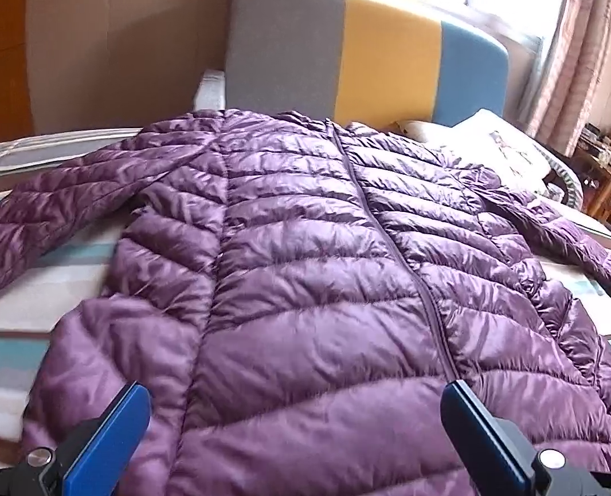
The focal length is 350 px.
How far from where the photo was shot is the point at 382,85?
1.119m

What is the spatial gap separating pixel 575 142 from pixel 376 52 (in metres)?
1.196

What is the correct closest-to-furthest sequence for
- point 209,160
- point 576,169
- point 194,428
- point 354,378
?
point 194,428
point 354,378
point 209,160
point 576,169

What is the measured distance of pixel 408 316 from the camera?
21.3cm

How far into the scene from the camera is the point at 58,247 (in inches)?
9.87

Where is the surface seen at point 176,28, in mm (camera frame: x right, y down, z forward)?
(-485, -878, 1125)

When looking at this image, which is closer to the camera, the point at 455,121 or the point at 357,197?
the point at 357,197

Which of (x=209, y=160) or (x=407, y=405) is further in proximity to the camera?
(x=209, y=160)

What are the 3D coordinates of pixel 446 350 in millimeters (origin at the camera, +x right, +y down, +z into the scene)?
(88, 62, 201)

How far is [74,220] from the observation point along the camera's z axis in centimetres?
24.8

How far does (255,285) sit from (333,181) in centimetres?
19.2

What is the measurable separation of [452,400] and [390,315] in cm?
11.4

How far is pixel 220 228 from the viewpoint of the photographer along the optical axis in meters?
0.273

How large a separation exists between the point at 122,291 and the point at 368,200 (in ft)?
0.869

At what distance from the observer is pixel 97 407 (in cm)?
12.8

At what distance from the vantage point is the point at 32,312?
0.195 m

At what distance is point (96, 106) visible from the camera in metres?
1.232

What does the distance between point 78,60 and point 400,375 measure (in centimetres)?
160.9

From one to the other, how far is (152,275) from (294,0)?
43.43 inches

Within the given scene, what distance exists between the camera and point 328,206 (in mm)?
316

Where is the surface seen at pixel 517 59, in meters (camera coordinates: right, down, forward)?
(1.066, -0.982, 1.357)

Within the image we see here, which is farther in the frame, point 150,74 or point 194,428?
point 150,74

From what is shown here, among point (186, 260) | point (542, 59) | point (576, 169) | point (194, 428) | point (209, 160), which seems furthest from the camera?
point (576, 169)
